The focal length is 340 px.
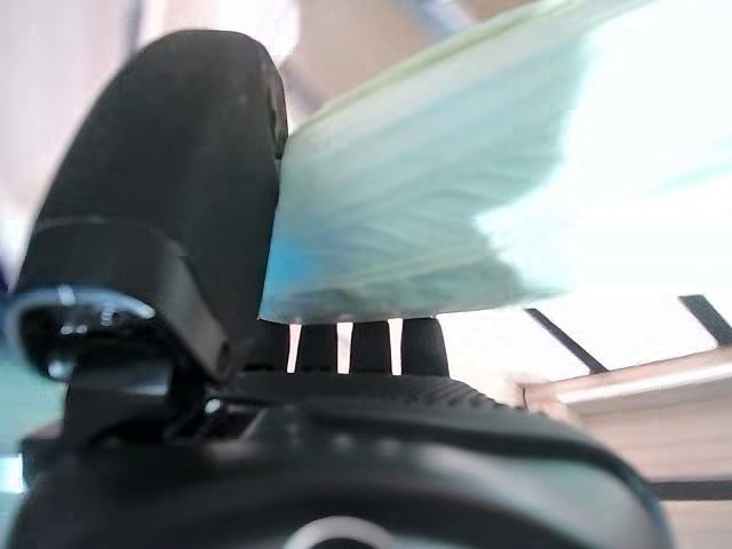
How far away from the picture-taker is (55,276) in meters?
0.048

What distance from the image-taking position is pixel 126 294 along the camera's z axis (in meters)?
0.047

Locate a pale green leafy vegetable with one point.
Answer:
(480, 195)
